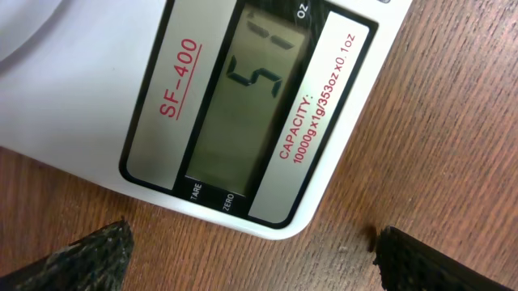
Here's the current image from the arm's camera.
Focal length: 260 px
Relative to my fingertips, how far to the side is the white digital kitchen scale near [191, 107]?
=> left: 0.7 inches
Is moving up or moving down in the wrist cam view what aims the gripper at the white digital kitchen scale near [191, 107]?
a. up b. down
=> a.
